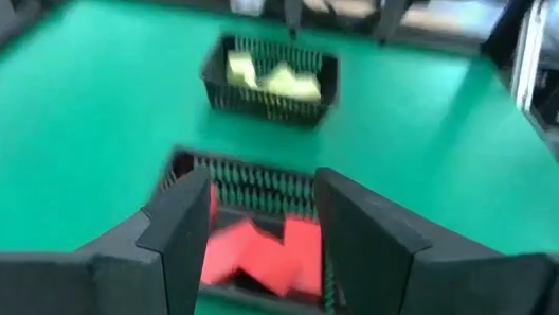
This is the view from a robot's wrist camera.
How wide is the salmon-red block seen at (268, 262) from the gripper's point of view?
about 4.2 cm

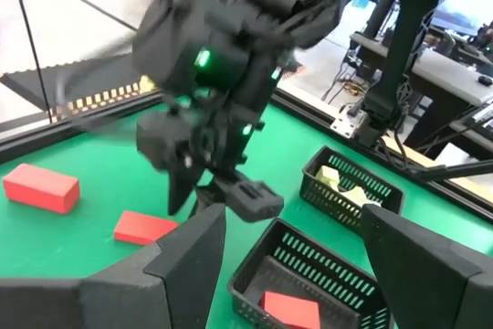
How wide is the salmon-red bar seen at (39, 187) from the gripper's point of view?
about 4.2 cm

